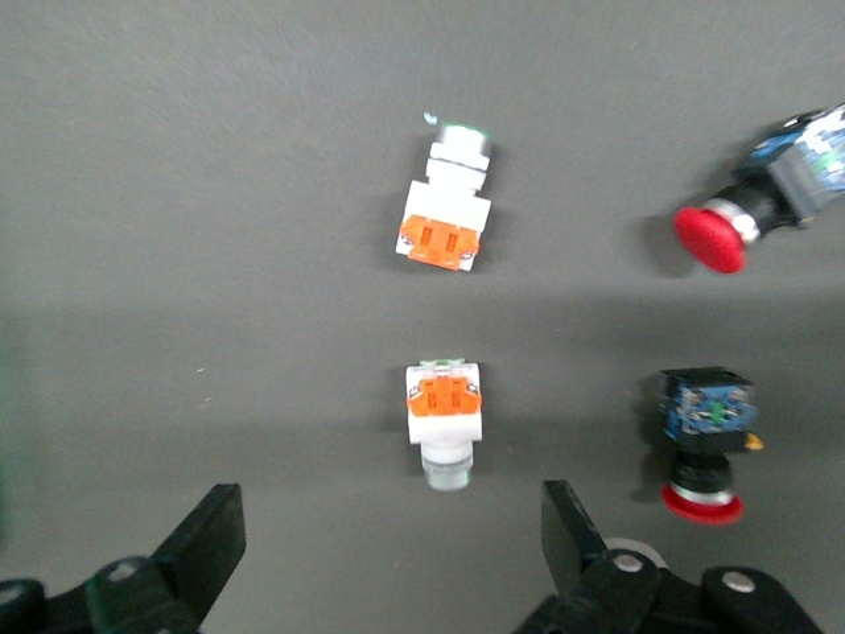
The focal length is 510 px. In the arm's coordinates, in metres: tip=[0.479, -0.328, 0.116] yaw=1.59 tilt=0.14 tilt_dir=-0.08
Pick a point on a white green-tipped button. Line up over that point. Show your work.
White green-tipped button: pixel (446, 423)
Where the gripper would land: (408, 406)
Error right in the image ≈ 0.019 m
Error up in the image ≈ -0.009 m
Image right, in the arm's axes = (cos(yaw), sin(yaw)) = (cos(1.59), sin(1.59)) = (-0.019, 1.000)
Image up, in the arm's axes = (-sin(yaw), cos(yaw)) = (-1.000, -0.019)
Move = error right × image right + error up × image up = 0.019 × (-0.019, 1.000) + (-0.009) × (-1.000, -0.019) = (0.009, 0.019) m
Target = tip + move = (0.479, -0.328) + (0.009, 0.019) = (0.488, -0.309) m
Distance to move = √(0.009² + 0.019²) = 0.021 m
Already lined up (within 0.02 m)? 0.021 ≥ 0.02, so no
